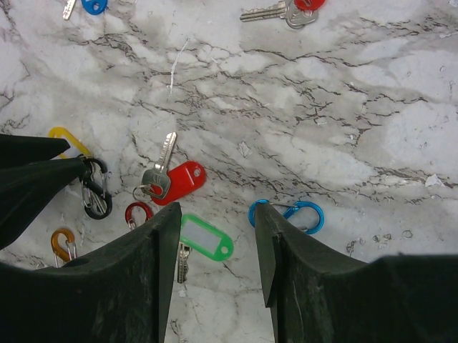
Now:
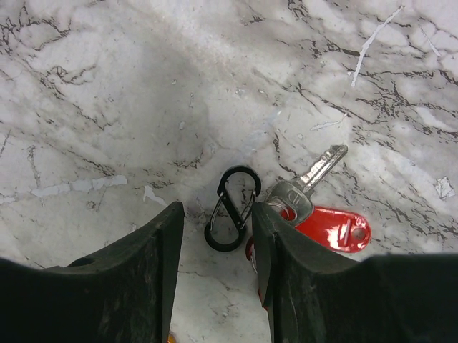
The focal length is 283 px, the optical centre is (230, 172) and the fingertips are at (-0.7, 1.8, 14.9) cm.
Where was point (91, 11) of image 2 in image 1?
[23, 83]
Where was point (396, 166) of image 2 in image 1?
[210, 140]
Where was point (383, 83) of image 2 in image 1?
[188, 88]
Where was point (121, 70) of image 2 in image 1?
[42, 114]
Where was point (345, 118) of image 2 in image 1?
[171, 116]
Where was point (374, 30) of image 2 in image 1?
[176, 56]
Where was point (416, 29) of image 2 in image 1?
[200, 50]
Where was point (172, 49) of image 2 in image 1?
[68, 95]
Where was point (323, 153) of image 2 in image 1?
[163, 141]
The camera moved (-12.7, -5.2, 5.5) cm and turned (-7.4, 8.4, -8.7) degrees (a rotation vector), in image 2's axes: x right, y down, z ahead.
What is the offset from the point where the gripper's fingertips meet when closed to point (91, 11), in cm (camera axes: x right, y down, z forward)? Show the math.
Same point in image 1: (23, 83)
Lens distortion: small
Corrected for the turn = (23, 83) rotated by (7.4, -8.4, 8.7) degrees = (-43, -15)
Disparity in x = -43 - 91 = -134 px
Pixels from centre = -43 - 230 = -273 px
Depth = (focal length × move right - pixels from centre × move ahead) / disparity = (283 × (-12.7) - (-273) × 5.5) / (-134) = (-3594.1 - (-1501.5)) / (-134) = -2092.6 / (-134) = 15.6 cm
Right of the camera ≈ -7.8 cm
Down from the camera ≈ -9.0 cm
From the fingertips = (right, down, depth) - fingertips = (-7.8, -9.0, 15.6) - (-0.7, 1.8, 14.9) = (-7.1, -10.8, 0.7) cm
Would the fingertips close on that exact spot? no
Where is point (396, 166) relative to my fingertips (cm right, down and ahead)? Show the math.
Same point in image 1: (210, 140)
Lens distortion: small
Corrected for the turn = (210, 140) rotated by (7.4, -8.4, 8.7) degrees = (175, 95)
Disparity in x = 175 - 396 = -221 px
Pixels from centre = 175 - 230 = -55 px
Depth = (focal length × move right - pixels from centre × move ahead) / disparity = (283 × (-12.7) - (-55) × 5.5) / (-221) = (-3594.1 - (-302.5)) / (-221) = -3291.6 / (-221) = 14.9 cm
Right of the camera ≈ 8.9 cm
Down from the camera ≈ -0.4 cm
From the fingertips = (right, down, depth) - fingertips = (8.9, -0.4, 14.9) - (-0.7, 1.8, 14.9) = (9.6, -2.2, 0.0) cm
Would the fingertips close on that exact spot? no
